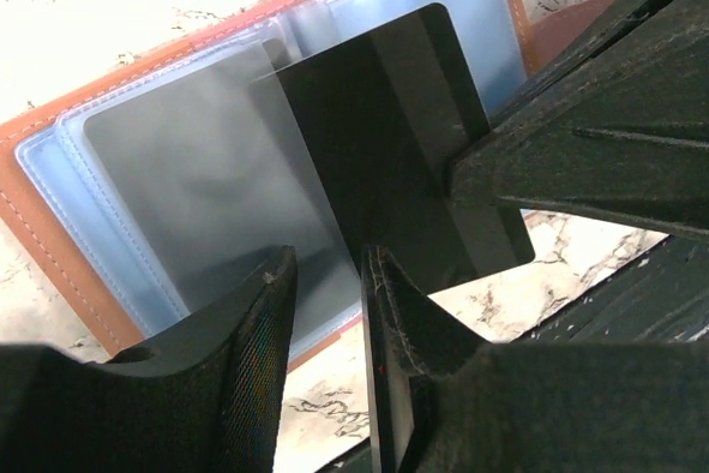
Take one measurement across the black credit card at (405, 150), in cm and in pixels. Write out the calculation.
Physical size ≈ 8.0 cm
Opposite edges: (359, 36), (460, 284)
Apparent size = sqrt((460 - 359)^2 + (284 - 36)^2) = 268 px
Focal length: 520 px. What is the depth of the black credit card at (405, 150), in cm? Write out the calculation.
Distance = focal length * physical size / apparent size = 520 * 8.0 / 268 = 15.5 cm
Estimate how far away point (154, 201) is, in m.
0.133
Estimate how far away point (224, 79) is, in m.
0.135
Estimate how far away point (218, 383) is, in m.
0.062
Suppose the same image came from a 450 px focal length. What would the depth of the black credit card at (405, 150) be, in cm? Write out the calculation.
Distance = focal length * physical size / apparent size = 450 * 8.0 / 268 = 13.4 cm
